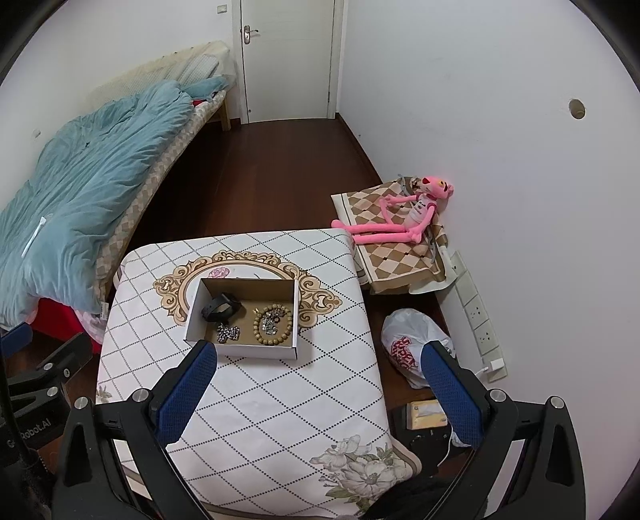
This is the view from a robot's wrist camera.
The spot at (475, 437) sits 0.06 m from the camera.
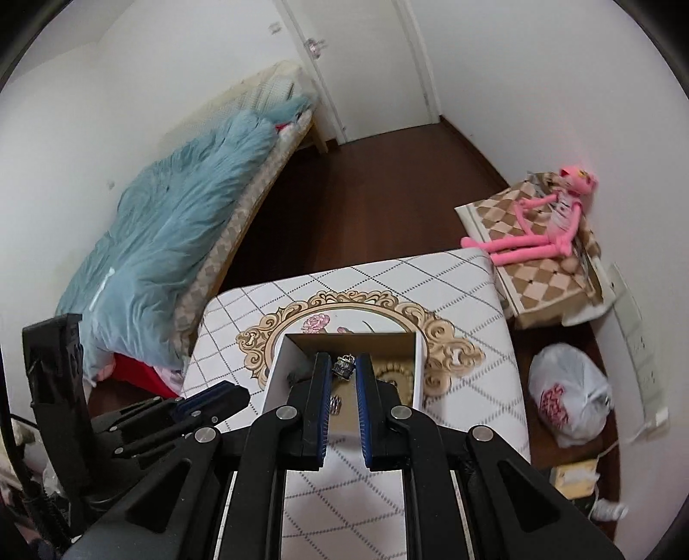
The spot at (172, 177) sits 1.55 m from the camera.
